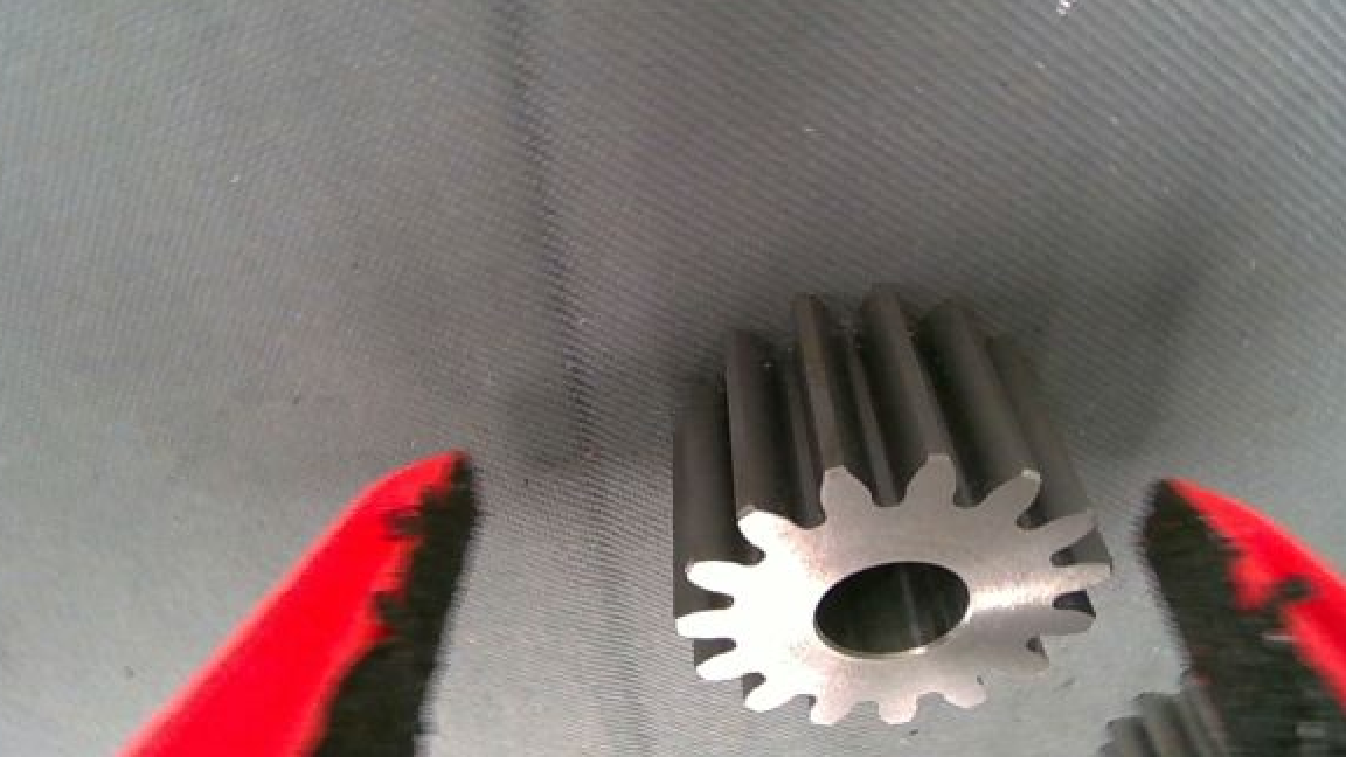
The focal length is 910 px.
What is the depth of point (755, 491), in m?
0.076
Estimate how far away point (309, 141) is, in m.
0.080
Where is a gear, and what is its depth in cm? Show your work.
Pixel: (896, 594)
Endpoints: (892, 293), (892, 723)
Size in pixels = 723 - 293 = 430 px
Physical size: about 4.4 cm
Distance from the camera = focal length * physical size / size in pixels = 910 * 4.4 / 430 = 9.3 cm
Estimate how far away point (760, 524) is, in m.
0.075
